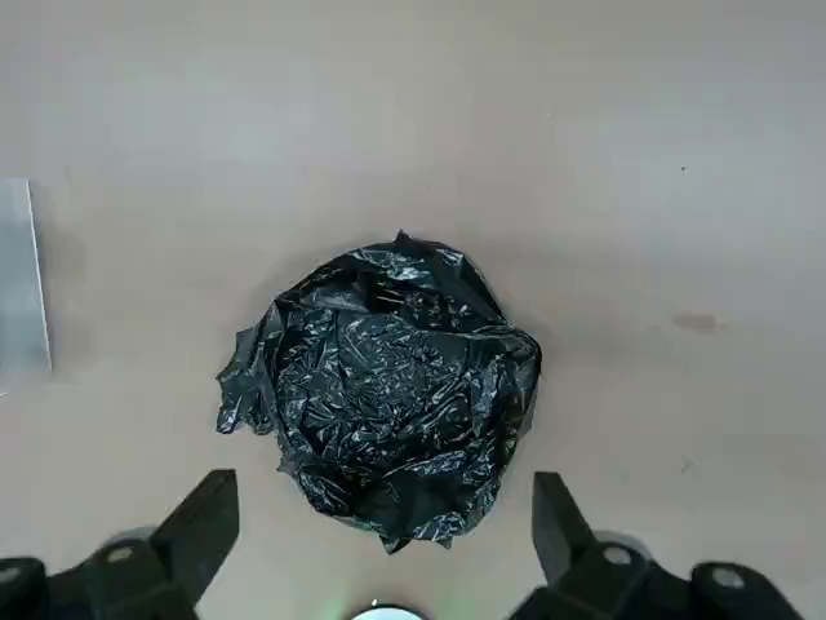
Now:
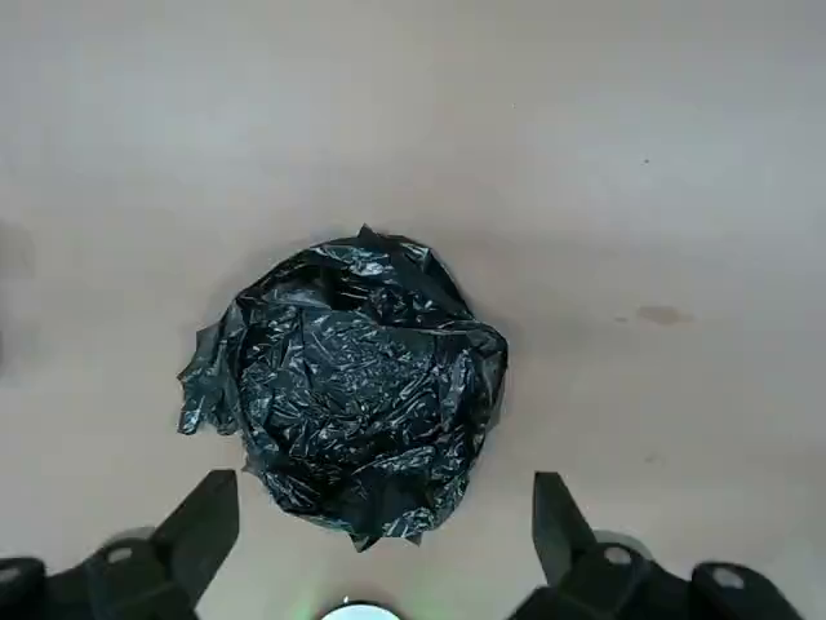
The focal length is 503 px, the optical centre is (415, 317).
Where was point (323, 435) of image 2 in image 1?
[356, 438]
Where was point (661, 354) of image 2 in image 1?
[696, 363]
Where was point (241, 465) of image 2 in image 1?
[277, 465]
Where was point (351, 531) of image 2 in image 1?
[382, 533]
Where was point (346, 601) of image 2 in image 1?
[375, 604]
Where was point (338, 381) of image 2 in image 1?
[372, 384]
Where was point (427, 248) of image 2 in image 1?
[462, 254]
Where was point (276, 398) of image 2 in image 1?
[311, 400]
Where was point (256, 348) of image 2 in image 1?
[292, 350]
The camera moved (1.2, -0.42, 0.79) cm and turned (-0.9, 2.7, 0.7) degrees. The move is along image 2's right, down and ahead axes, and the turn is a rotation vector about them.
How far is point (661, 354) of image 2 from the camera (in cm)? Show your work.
In image 1: (696, 363)
Lens distortion: small
Without the rotation = (696, 363) rotated by (0.9, -2.7, -0.7) degrees = (666, 351)
Disparity in x = 666 − 661 = 5 px, too small to triangulate
Estimated depth ≈ 65.3 cm
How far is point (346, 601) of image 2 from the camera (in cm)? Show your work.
In image 1: (375, 604)
Lens distortion: small
Without the rotation = (375, 604) rotated by (0.9, -2.7, -0.7) degrees = (355, 596)
Disparity in x = 355 − 346 = 9 px, too small to triangulate
Estimated depth ≈ 71.7 cm
